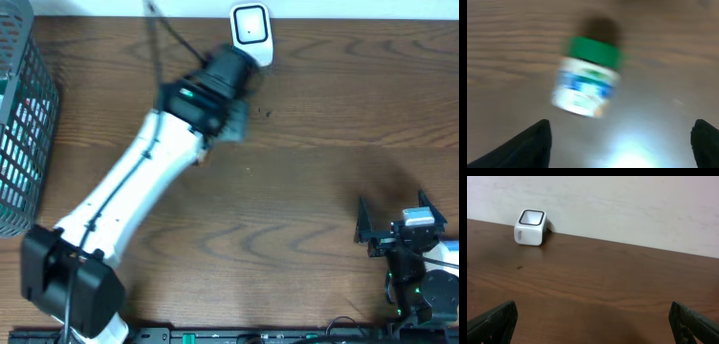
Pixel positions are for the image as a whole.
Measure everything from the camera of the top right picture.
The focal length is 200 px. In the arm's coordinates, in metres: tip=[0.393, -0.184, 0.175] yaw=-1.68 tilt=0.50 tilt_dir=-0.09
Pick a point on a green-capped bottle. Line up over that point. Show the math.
Green-capped bottle: pixel (586, 75)
Where the gripper would land: (623, 90)
Error right in the image ≈ -0.040 m
Error up in the image ≈ 0.022 m
Image right, in the arm's axes = (cos(yaw), sin(yaw)) = (cos(-1.68), sin(-1.68)) = (-0.109, -0.994)
Image up, in the arm's axes = (-sin(yaw), cos(yaw)) = (0.994, -0.109)
Move = error right * image right + error up * image up = -0.040 * (-0.109, -0.994) + 0.022 * (0.994, -0.109) = (0.026, 0.037) m
Target = tip + move = (0.393, -0.184) + (0.026, 0.037) = (0.419, -0.147) m
Length of the move = sqrt(0.026^2 + 0.037^2) = 0.045 m
Lined up to begin with (within 0.02 m)? 0.045 >= 0.02, so no
